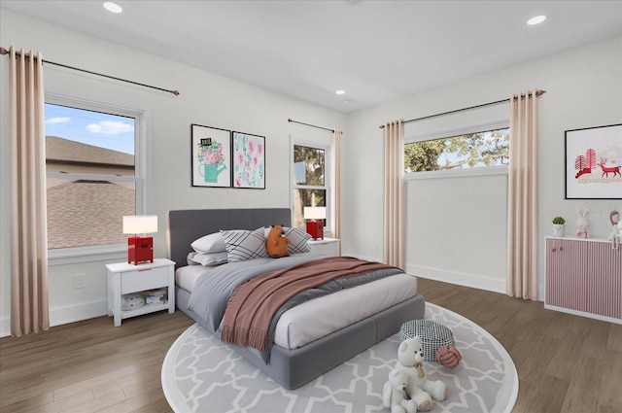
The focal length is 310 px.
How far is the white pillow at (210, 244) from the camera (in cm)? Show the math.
Edges: (192, 248), (224, 240)
Actual size ≈ 36.9 cm
Size in the image = √((224 − 192)² + (248 − 240)²) = 33 px
Depth = focal length × actual size ÷ size in the image = 310 × 36.9 ÷ 33 = 346.6 cm
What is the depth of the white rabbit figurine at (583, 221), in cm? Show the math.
Edges: (582, 209), (582, 238)
Actual size ≈ 30.9 cm
Size in the image = 238 − 209 = 29 px
Depth = focal length × actual size ÷ size in the image = 310 × 30.9 ÷ 29 = 330.3 cm
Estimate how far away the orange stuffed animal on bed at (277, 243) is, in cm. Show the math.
Edges: (277, 224), (277, 258)
Actual size ≈ 37.9 cm
Size in the image = 258 − 224 = 34 px
Depth = focal length × actual size ÷ size in the image = 310 × 37.9 ÷ 34 = 345.6 cm
